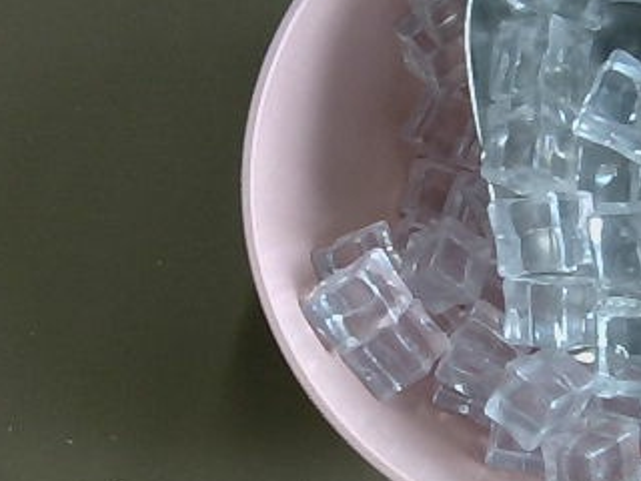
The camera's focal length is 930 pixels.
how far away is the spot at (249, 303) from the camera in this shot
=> About 35.2 centimeters.
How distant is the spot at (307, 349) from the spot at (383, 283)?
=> ~3.3 centimeters
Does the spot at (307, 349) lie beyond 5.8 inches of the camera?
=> Yes.
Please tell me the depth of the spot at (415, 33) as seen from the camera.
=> Maybe 29.9 centimeters.
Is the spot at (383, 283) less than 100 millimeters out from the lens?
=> No.
